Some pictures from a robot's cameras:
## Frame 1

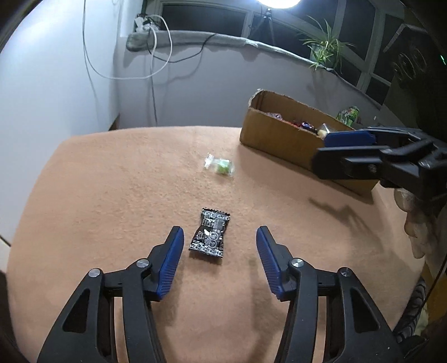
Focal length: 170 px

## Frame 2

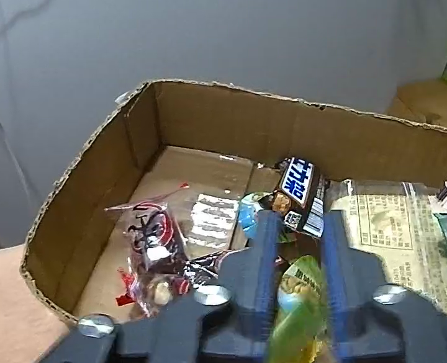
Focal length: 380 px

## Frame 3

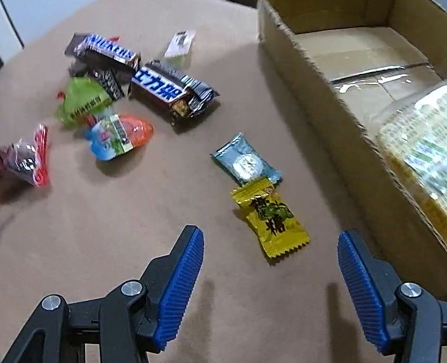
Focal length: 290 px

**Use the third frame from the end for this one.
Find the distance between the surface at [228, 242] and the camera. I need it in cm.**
14.9 centimeters.

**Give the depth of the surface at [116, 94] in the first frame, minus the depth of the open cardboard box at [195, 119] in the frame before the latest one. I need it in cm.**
22.1 centimeters.

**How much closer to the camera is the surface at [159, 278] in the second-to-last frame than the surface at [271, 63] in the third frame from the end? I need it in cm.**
35.6 centimeters.

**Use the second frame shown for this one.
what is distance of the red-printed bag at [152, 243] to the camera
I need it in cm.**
19.7 centimeters.

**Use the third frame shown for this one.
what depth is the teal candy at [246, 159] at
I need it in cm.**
18.5 centimeters.

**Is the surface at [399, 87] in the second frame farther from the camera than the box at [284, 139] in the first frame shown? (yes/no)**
Yes.

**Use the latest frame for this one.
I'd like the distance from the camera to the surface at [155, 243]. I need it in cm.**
16.9 centimeters.

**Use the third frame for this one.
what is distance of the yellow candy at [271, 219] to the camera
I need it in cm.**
16.0 centimeters.

